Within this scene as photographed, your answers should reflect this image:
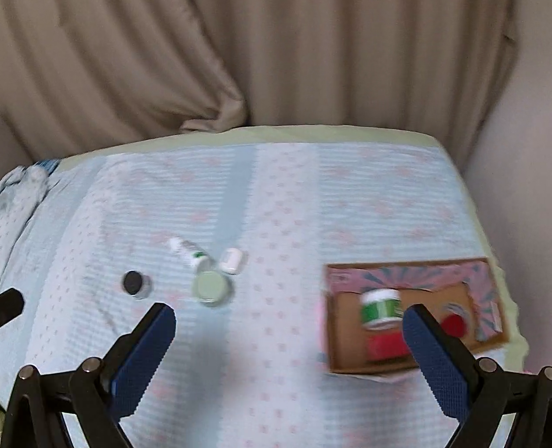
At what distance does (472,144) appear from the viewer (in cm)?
67.9

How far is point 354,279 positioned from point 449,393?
36.2 cm

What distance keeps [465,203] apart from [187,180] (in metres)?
0.704

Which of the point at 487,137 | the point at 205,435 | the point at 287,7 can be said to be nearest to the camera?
the point at 205,435

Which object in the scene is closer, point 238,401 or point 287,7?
point 238,401

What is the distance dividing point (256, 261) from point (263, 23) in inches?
24.29

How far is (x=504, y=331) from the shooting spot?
277 mm

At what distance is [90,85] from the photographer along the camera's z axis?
69.4 centimetres

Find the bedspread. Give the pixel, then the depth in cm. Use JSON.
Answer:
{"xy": [269, 391], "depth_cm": 36.9}

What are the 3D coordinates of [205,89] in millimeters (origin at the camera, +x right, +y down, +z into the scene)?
(-214, -407, 725)

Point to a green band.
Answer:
(380,308)

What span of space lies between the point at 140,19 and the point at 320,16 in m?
0.505

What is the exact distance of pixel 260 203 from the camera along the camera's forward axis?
1.984 feet

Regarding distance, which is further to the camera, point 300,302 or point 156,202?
point 156,202

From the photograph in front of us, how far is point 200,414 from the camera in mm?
350

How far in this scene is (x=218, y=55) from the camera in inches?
25.14

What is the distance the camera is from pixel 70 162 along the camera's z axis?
877mm

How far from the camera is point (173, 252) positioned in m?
0.554

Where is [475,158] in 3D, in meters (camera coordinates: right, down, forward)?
(0.662, -0.226, 0.703)

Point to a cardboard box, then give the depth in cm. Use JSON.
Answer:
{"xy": [344, 327], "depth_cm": 41.4}
